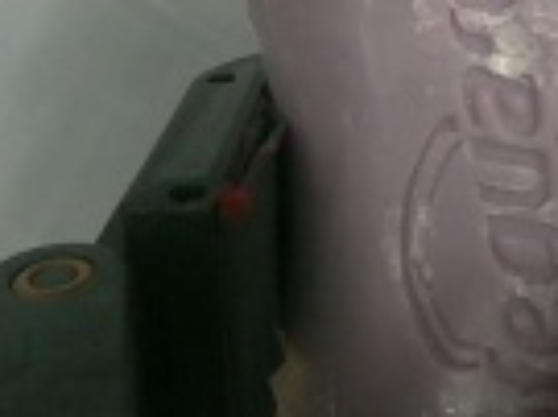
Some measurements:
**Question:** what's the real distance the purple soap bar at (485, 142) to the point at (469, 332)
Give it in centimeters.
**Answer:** 1.5 cm

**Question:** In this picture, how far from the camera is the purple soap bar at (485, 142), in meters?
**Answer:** 0.068 m

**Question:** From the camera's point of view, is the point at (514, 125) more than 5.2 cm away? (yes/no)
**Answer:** Yes

